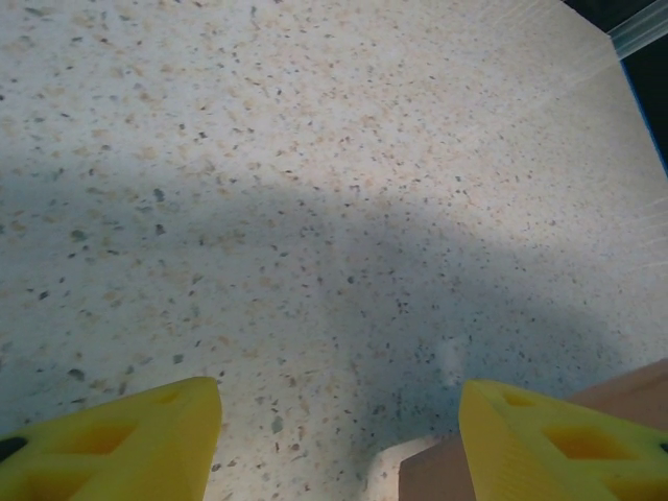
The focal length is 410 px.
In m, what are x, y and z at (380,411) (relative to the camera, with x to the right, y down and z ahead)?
(0.018, 0.063, 0.158)

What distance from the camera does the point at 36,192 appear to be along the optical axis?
0.364 ft

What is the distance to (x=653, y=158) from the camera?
53.9cm

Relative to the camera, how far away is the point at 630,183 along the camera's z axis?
44.5 centimetres

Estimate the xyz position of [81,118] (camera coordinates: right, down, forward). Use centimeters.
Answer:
(-7.7, -4.0, 12.4)

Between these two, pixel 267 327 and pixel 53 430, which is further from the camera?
pixel 267 327

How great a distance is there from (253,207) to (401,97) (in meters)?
0.125

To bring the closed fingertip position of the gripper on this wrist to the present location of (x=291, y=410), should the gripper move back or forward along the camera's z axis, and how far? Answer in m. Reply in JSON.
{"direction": "forward", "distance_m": 0.044}

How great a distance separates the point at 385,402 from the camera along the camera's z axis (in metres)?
0.161

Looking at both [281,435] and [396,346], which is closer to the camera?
[281,435]

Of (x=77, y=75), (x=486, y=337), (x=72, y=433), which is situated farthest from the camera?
(x=486, y=337)

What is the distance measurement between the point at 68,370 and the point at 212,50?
0.125m

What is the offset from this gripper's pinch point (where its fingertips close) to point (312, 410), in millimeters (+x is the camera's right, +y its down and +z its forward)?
(-9, 22, 48)

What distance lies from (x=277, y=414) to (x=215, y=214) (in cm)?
7.1

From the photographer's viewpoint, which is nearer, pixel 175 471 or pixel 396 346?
pixel 175 471

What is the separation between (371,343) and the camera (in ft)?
0.541

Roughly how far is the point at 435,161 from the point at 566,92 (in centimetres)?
26.9

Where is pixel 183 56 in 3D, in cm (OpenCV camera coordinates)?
(-5.7, -7.2, 15.1)

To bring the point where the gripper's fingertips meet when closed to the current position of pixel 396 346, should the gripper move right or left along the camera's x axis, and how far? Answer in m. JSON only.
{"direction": "right", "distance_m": 0.025}

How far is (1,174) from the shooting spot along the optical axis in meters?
0.107

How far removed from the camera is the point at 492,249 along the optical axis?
23.8 cm

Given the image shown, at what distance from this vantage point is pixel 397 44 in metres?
0.242

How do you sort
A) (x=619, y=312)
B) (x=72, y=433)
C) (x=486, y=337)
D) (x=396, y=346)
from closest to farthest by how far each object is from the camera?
1. (x=72, y=433)
2. (x=396, y=346)
3. (x=486, y=337)
4. (x=619, y=312)

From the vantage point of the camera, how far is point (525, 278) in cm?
25.1

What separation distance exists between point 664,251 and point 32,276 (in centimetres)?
55.9

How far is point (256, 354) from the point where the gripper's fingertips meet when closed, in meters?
0.050

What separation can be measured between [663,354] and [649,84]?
0.477m
